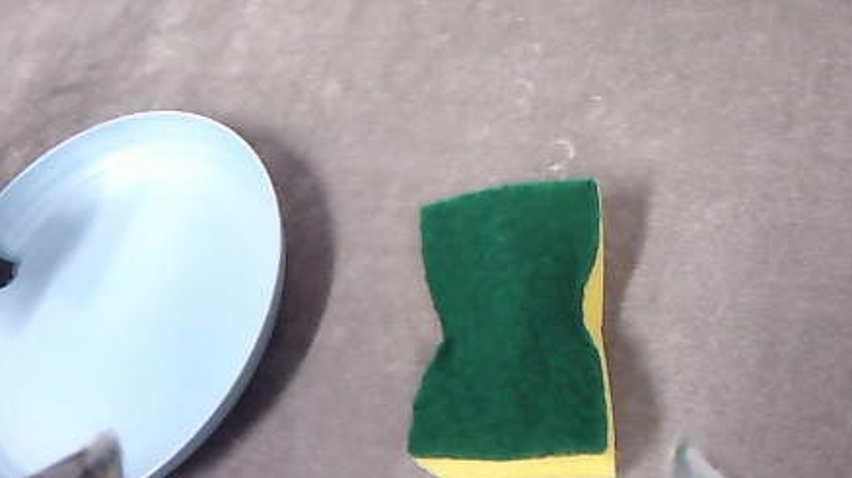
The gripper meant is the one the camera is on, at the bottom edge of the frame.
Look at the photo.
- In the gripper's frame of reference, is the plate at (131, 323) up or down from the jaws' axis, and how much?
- The up/down offset of the plate at (131, 323) from the tool axis, in the end effector's frame, is 8.7 cm down.
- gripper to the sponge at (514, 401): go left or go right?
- right
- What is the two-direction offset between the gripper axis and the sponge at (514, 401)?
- The gripper should go 3.8 cm right and 6.3 cm down.
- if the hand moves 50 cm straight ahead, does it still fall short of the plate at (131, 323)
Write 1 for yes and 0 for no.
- 0
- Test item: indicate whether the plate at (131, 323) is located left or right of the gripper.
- Left!
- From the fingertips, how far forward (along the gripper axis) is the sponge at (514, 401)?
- Around 13.7 cm forward.
